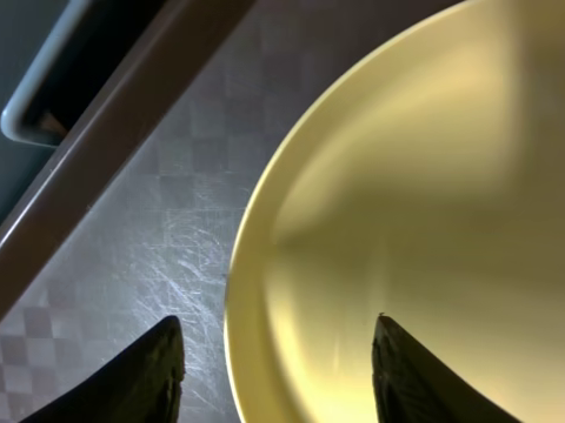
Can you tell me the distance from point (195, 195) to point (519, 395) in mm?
121

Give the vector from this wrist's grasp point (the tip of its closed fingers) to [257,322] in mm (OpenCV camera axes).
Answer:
(-5, 0, 22)

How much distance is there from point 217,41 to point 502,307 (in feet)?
0.40

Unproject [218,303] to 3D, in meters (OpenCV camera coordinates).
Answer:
(-0.023, 0.032, 0.134)

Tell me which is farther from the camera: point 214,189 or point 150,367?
point 214,189

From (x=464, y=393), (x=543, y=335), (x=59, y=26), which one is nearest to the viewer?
(x=464, y=393)

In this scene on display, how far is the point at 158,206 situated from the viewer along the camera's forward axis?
0.13 m

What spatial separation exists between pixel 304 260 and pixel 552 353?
0.08 meters

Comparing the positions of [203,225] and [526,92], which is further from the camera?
[203,225]

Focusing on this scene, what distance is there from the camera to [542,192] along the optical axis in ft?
0.37

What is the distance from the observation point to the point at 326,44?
117 millimetres

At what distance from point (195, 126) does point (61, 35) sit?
44mm

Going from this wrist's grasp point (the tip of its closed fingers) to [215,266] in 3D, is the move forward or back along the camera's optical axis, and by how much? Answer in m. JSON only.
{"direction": "forward", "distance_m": 0.037}

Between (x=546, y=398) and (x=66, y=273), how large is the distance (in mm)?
167

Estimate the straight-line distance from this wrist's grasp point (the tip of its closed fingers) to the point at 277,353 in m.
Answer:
0.03

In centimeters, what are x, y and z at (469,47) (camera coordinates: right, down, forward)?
(4.9, -4.4, 10.2)

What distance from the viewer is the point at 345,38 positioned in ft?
0.38

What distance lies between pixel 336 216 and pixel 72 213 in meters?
0.09

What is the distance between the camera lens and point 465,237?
11.7 centimetres

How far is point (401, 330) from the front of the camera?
8.5 cm

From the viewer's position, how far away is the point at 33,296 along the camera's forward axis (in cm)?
14.4

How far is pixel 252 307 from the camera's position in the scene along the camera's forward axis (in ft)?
0.38

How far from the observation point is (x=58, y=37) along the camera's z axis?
0.324 feet

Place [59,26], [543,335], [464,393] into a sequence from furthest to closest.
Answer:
1. [543,335]
2. [59,26]
3. [464,393]

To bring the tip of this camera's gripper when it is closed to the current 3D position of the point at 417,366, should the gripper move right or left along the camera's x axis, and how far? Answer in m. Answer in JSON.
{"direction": "right", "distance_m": 0.027}

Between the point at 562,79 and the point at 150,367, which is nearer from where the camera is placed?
the point at 150,367

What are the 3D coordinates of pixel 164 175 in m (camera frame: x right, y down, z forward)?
(-0.041, -0.012, 0.130)
